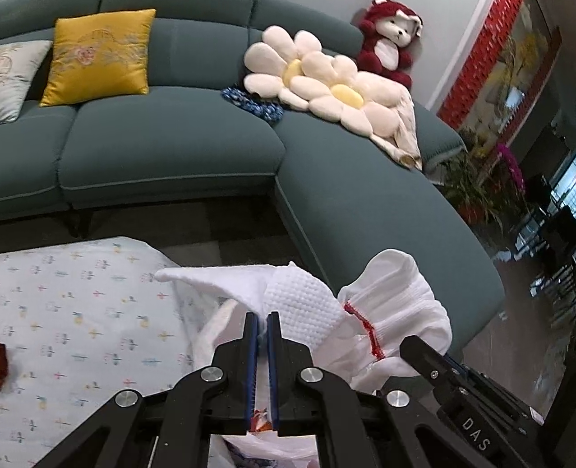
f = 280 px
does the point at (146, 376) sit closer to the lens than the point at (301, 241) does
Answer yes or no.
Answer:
Yes
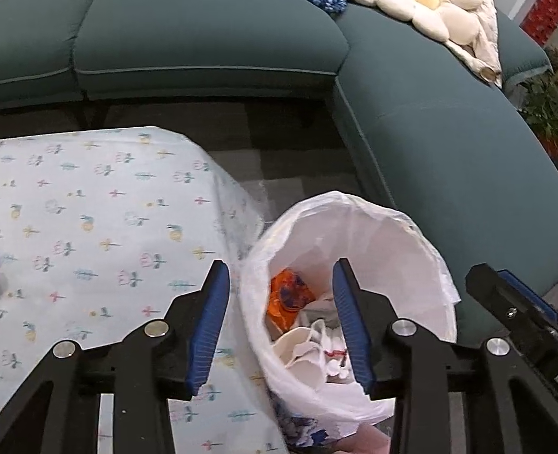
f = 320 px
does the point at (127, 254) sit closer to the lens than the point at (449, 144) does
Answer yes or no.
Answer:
Yes
